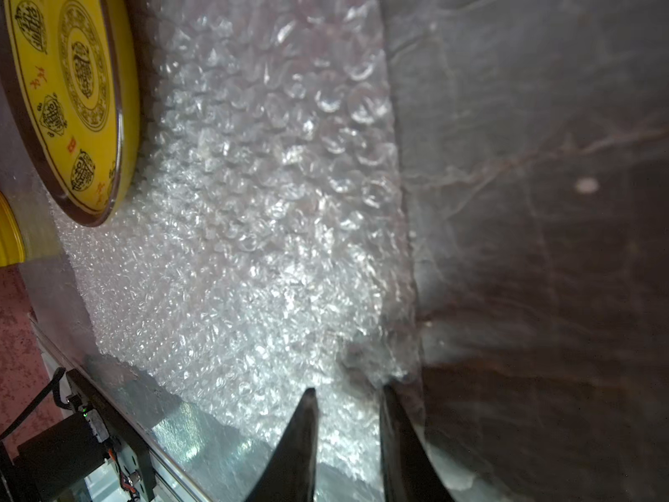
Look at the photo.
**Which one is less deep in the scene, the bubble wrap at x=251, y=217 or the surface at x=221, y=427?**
the bubble wrap at x=251, y=217

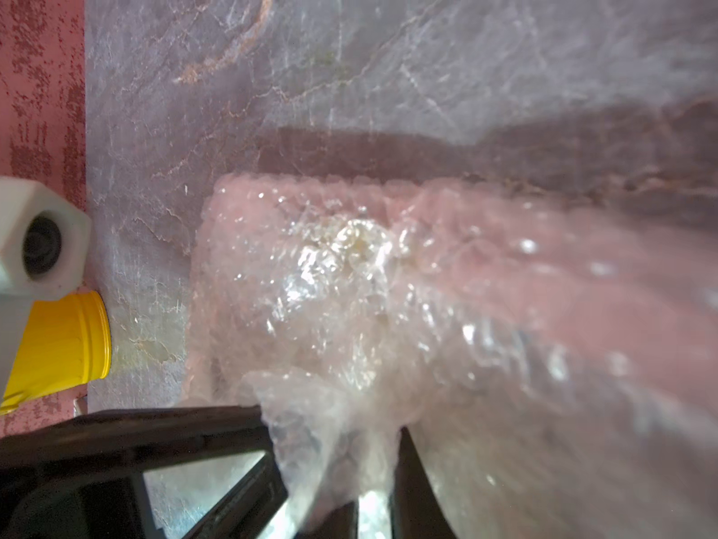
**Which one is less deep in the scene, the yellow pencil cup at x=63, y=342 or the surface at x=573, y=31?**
the surface at x=573, y=31

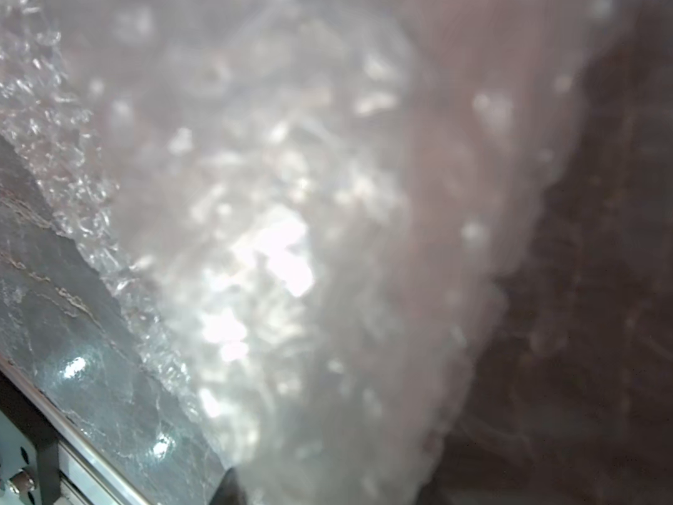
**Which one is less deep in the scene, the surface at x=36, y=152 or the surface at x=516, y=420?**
the surface at x=516, y=420

